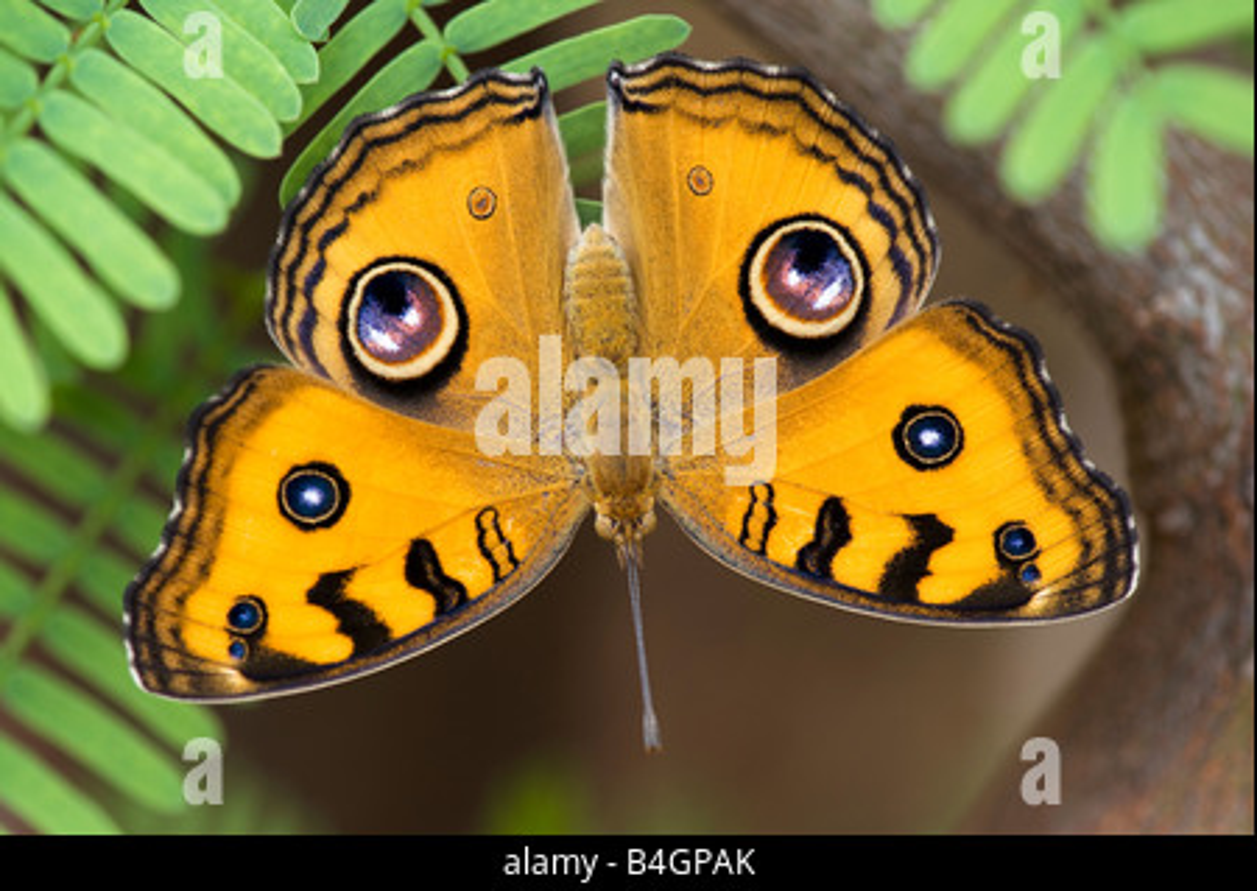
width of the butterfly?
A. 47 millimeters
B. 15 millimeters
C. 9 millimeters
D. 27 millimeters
A.
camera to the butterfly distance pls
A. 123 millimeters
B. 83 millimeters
A.
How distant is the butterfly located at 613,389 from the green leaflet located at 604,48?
20 millimeters
